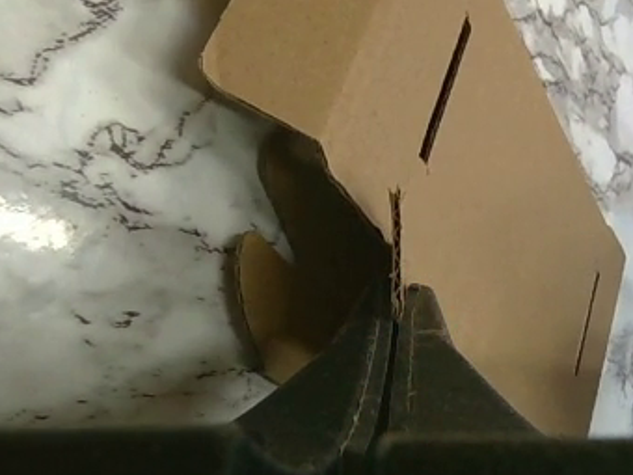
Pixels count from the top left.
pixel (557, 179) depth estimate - 21.8 cm
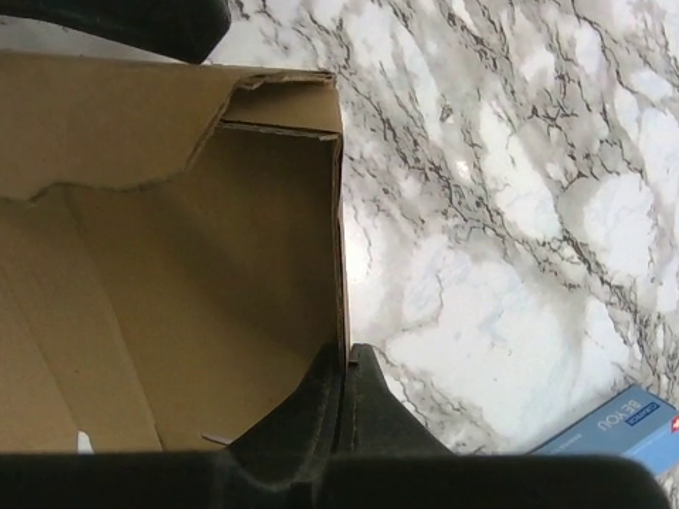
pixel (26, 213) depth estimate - 16.3 cm
